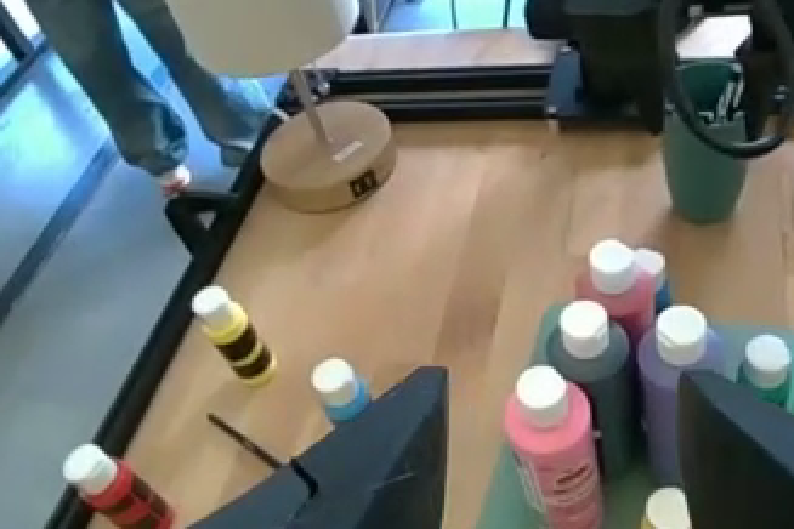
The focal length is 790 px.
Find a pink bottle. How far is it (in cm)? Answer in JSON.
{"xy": [547, 423], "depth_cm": 42.8}
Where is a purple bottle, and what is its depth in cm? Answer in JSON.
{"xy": [683, 345], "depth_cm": 42.8}
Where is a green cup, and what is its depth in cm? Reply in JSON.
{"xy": [705, 175], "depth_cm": 64.8}
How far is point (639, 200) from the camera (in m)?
0.73
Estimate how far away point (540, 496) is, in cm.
47.6
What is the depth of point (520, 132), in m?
0.83
